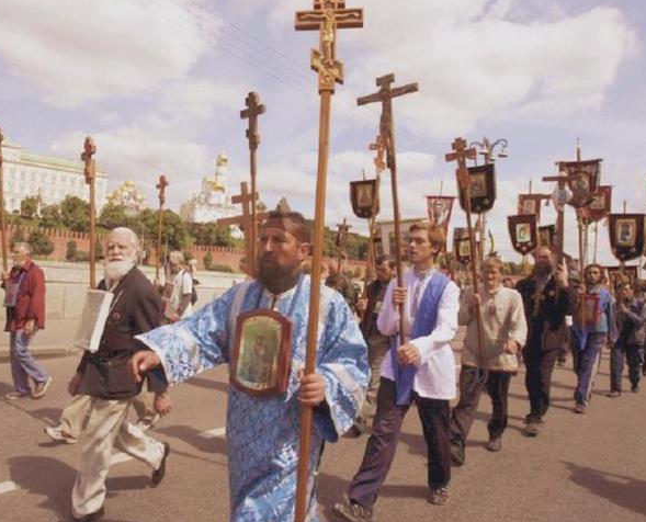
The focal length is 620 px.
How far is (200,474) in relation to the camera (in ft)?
15.8

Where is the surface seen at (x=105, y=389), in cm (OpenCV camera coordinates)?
(-139, 83, 402)

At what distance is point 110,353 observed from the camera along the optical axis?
4.16m

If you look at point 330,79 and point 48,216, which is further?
point 48,216

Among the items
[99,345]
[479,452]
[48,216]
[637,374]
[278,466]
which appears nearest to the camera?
[278,466]

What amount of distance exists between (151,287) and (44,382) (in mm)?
3719

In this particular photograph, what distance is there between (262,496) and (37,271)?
5.81 meters

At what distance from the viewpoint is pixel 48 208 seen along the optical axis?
66804mm

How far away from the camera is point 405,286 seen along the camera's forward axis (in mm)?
4519

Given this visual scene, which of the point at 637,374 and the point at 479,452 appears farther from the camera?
the point at 637,374

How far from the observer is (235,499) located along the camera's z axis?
2.59 m

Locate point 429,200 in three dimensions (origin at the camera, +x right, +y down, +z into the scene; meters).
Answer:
(3.31, -1.89, 19.41)

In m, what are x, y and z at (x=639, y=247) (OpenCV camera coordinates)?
(8.48, -0.37, 16.69)

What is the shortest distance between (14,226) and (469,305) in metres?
37.4

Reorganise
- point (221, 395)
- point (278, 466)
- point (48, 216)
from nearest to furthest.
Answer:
point (278, 466) < point (221, 395) < point (48, 216)

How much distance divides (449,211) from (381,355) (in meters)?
13.0

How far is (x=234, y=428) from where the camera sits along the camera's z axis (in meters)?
2.63

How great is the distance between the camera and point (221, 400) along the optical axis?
760 cm

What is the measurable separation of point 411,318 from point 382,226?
974 centimetres

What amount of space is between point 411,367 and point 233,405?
179 cm

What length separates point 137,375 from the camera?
247cm

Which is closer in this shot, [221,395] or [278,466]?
[278,466]

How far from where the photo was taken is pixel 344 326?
2.67 meters
